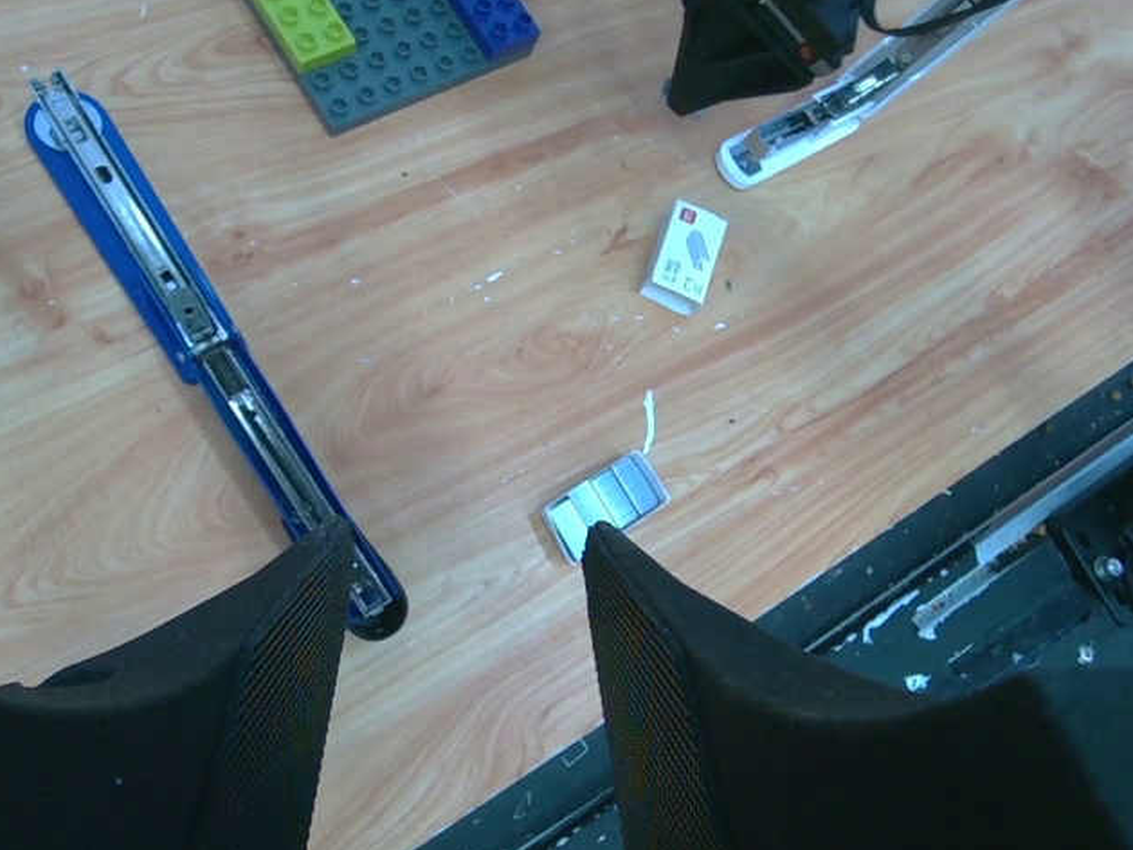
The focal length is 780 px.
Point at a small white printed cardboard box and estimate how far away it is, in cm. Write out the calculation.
Position in the image: (676, 287)
Edge pixels: (668, 306), (706, 211)
Size in the image = √((706 - 668)² + (306 - 211)²) = 102 px
Physical size ≈ 5.7 cm
Depth = focal length · physical size / size in the image = 780 · 5.7 / 102 = 43.6 cm
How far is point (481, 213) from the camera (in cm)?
40.0
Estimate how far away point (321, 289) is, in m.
0.371
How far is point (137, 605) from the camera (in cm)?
32.0
